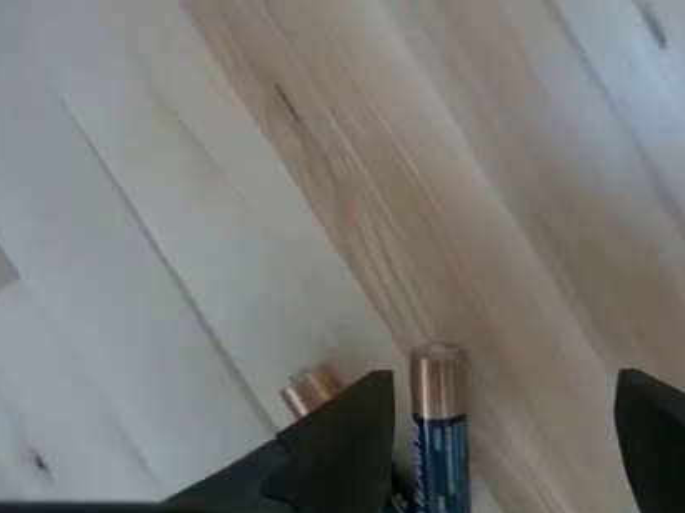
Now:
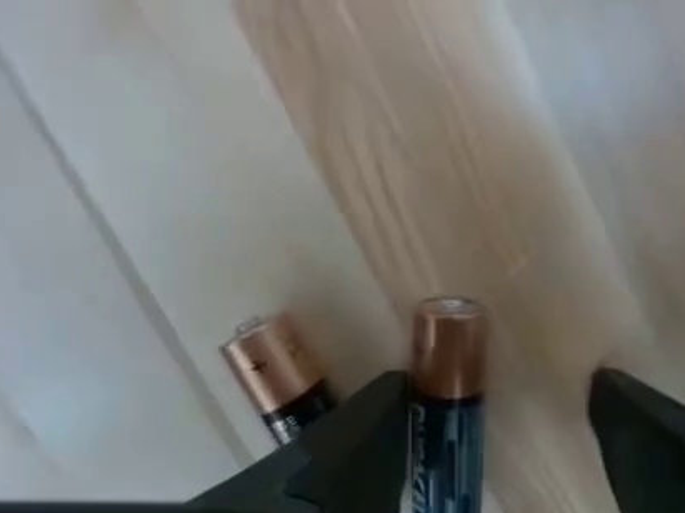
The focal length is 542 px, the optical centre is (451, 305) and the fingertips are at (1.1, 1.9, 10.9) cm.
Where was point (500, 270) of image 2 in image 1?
[478, 319]
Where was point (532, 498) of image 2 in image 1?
[522, 493]
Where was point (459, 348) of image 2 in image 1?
[444, 382]
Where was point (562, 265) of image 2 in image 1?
[523, 313]
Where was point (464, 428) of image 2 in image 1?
[450, 441]
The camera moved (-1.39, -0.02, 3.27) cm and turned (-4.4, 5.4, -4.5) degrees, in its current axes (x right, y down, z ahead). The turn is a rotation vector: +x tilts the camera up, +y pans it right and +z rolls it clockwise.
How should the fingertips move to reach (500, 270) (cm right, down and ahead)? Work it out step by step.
In image 1: (478, 319)
Lens distortion: small
With the camera's turn undone = (478, 319) rotated by (4.4, -5.4, 4.5) degrees = (427, 277)
Parallax in x = 427 - 500 = -73 px
Pixels from centre = 427 - 451 = -24 px
Depth = (focal length · move right - pixels from centre · move ahead) / parallax = (542 · (-1.39) - (-24) · 3.27) / (-73) = (-753.38 - (-78.48)) / (-73) = -674.9 / (-73) = 9.2 cm
Right of the camera = (x - centre x) · depth / focal length = (500 - 451) · 9.2 / 542 = 0.8 cm
Down from the camera = (y - centre y) · depth / focal length = (270 - 305) · 9.2 / 542 = -0.6 cm
Offset = (right, down, depth) - fingertips = (0.8, -0.6, 9.2) - (1.1, 1.9, 10.9) = (-0.3, -2.5, -1.7) cm
Between the fingers? no
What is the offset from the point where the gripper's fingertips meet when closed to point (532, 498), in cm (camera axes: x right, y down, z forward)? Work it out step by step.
In image 1: (522, 493)
Lens distortion: small
With the camera's turn undone = (522, 493) rotated by (4.4, -5.4, 4.5) degrees = (457, 449)
Parallax in x = 457 - 532 = -75 px
Pixels from centre = 457 - 451 = 6 px
Depth = (focal length · move right - pixels from centre · move ahead) / parallax = (542 · (-1.39) - 6 · 3.27) / (-75) = (-753.38 - 19.62) / (-75) = -773 / (-75) = 10.3 cm
Right of the camera = (x - centre x) · depth / focal length = (532 - 451) · 10.3 / 542 = 1.5 cm
Down from the camera = (y - centre y) · depth / focal length = (498 - 305) · 10.3 / 542 = 3.7 cm
Offset = (right, down, depth) - fingertips = (1.5, 3.7, 10.3) - (1.1, 1.9, 10.9) = (0.4, 1.8, -0.6) cm
Between the fingers? maybe
